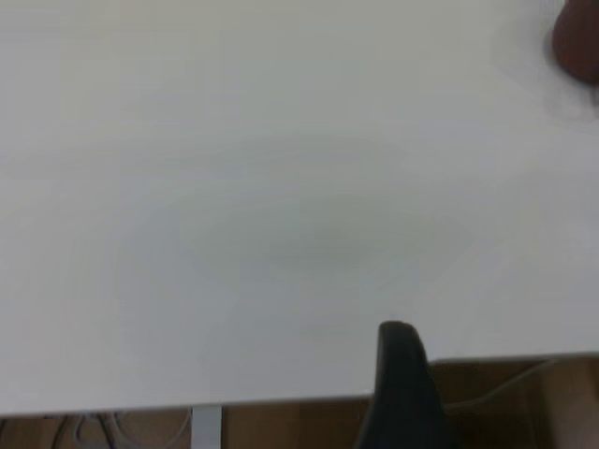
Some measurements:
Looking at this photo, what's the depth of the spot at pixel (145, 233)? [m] 0.501
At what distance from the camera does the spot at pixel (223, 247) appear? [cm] 49.4
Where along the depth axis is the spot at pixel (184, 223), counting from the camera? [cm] 50.4
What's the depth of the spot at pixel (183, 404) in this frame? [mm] 442
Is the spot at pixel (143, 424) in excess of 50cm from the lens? Yes.
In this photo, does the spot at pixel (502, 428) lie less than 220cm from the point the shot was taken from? Yes.
